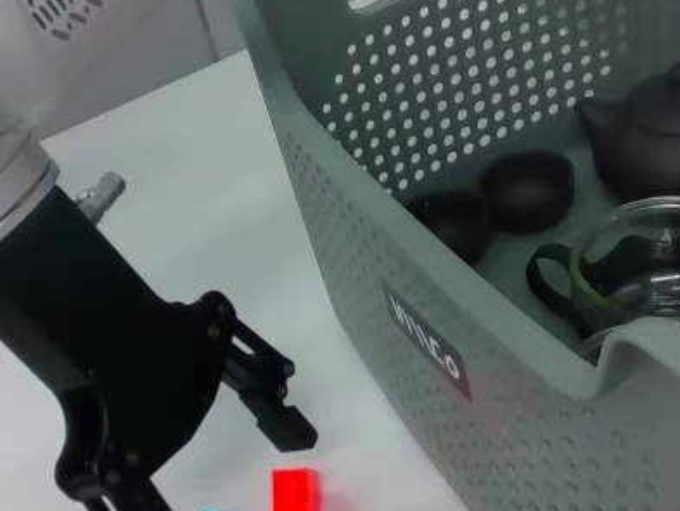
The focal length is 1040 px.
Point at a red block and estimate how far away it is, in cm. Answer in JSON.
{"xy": [298, 496], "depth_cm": 41.4}
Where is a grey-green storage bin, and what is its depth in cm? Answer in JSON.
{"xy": [654, 487], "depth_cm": 24.7}
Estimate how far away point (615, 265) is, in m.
0.460
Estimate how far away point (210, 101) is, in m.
0.714
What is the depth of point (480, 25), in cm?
50.5
